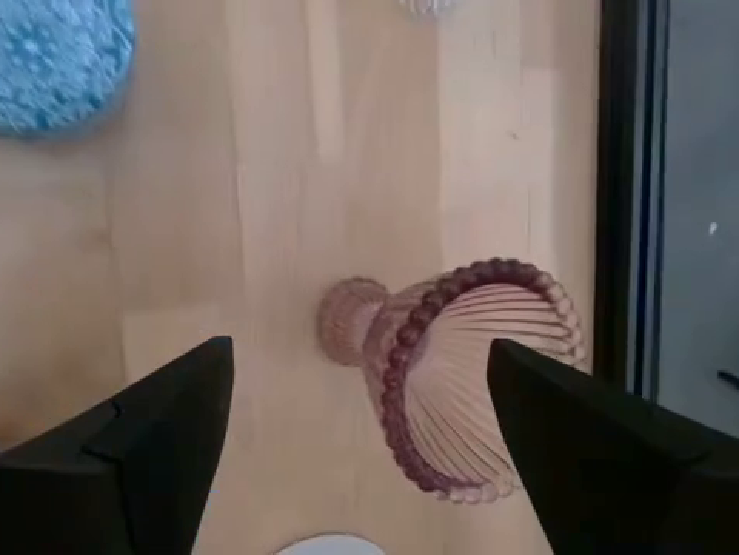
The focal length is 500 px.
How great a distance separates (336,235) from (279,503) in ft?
0.390

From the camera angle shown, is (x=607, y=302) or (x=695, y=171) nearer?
(x=607, y=302)

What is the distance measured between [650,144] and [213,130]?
225mm

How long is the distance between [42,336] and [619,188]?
11.09 inches

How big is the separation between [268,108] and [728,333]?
203.8 cm

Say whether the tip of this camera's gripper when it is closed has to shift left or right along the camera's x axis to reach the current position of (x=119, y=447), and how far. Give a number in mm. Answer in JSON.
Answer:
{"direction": "left", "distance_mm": 30}

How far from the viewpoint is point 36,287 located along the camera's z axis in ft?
0.528

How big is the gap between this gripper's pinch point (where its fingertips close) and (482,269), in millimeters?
45

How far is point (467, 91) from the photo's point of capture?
0.234 meters

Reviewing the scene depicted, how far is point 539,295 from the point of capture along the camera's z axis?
0.149 metres

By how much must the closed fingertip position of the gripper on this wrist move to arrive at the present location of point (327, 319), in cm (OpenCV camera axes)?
(-1.8, 0.0, 10.5)

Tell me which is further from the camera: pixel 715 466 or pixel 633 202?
pixel 633 202

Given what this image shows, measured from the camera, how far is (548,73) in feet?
0.835

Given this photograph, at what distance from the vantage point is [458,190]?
0.238 m

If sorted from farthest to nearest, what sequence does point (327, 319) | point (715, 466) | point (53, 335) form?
point (327, 319)
point (53, 335)
point (715, 466)

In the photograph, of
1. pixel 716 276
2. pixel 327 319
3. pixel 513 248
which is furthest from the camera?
pixel 716 276

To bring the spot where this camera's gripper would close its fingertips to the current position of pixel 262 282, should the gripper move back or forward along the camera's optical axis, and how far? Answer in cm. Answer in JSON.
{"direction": "forward", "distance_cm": 8.9}

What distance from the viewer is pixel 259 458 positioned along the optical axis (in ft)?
0.681

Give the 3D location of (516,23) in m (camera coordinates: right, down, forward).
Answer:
(0.069, -0.120, 0.242)

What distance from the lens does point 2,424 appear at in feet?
0.528

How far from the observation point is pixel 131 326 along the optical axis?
177 millimetres

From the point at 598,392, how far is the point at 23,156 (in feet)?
0.582

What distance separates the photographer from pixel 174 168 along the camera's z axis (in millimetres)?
178

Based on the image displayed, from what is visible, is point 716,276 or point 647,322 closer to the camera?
point 647,322

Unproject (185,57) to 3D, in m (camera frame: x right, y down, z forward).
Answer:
(-0.067, -0.080, 0.176)

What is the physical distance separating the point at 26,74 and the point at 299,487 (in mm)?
184

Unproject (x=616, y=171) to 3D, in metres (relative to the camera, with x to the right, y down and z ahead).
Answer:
(0.131, -0.057, 0.281)
